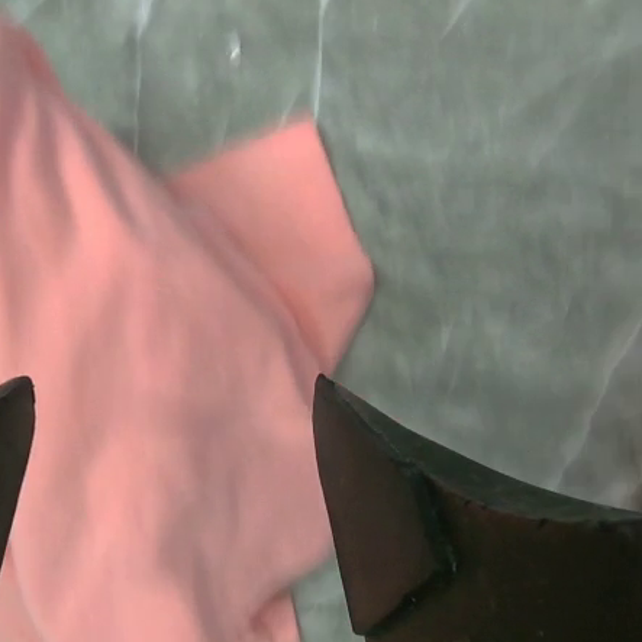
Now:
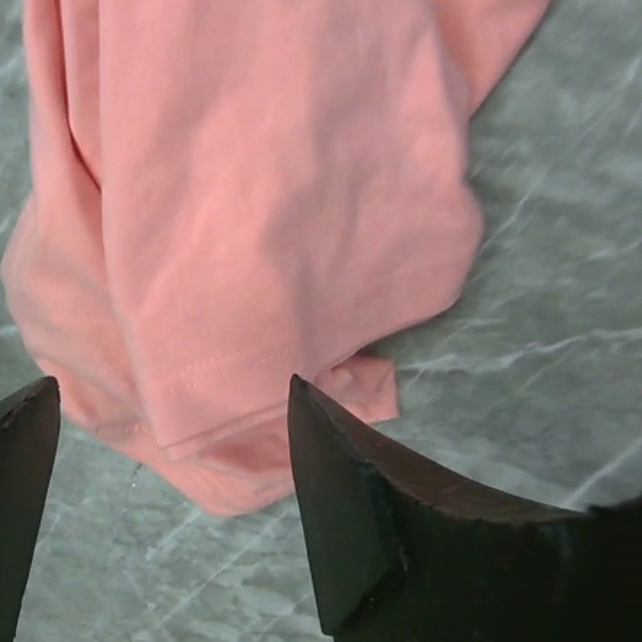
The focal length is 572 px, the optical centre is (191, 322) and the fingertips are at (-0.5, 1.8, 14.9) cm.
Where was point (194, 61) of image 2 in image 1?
[81, 413]
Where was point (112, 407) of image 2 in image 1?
out of view
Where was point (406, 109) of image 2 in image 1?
[267, 409]
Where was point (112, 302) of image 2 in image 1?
[31, 618]
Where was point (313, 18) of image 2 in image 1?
[179, 364]
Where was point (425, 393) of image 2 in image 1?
[323, 624]
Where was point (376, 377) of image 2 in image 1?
[277, 616]
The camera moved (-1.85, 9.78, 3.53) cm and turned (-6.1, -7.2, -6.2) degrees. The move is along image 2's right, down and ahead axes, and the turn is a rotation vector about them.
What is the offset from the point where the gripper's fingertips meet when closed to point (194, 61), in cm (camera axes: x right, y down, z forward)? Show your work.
Same point in image 1: (81, 413)
Lens distortion: small
With the camera's turn undone = (81, 413) rotated by (6.1, 7.2, 6.2) degrees = (149, 342)
Shift in y = 342 − 61 = 281 px
Pixels from centre = 342 − 322 = 20 px
Depth = (focal length × move down − pixels from centre × move ahead) ÷ shift = (572 × 9.78 − 20 × 3.53) ÷ 281 = (5594.16 − 70.6) ÷ 281 = 5523.56 ÷ 281 = 19.7 cm
Right of the camera = (x − centre x) × depth ÷ focal length = (194 − 191) × 19.7 ÷ 572 = 0.1 cm
Down from the camera = (y − centre y) × depth ÷ focal length = (61 − 322) × 19.7 ÷ 572 = -9.0 cm
From the fingertips = (right, down, depth) − fingertips = (0.1, -9.0, 19.7) − (-0.5, 1.8, 14.9) = (0.6, -10.8, 4.8) cm
Between the fingers? no
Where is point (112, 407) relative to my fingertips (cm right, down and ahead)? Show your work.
Same point in image 1: out of view, so can't triangulate
Depth ≈ 26.5 cm
Right of the camera = (x − centre x) × depth ÷ focal length = (112 − 191) × 26.5 ÷ 572 = -3.7 cm
Down from the camera = (y − centre y) × depth ÷ focal length = (407 − 322) × 26.5 ÷ 572 = 3.9 cm
From the fingertips = (right, down, depth) − fingertips = (-3.7, 3.9, 26.5) − (-0.5, 1.8, 14.9) = (-3.2, 2.1, 11.6) cm
Between the fingers? no
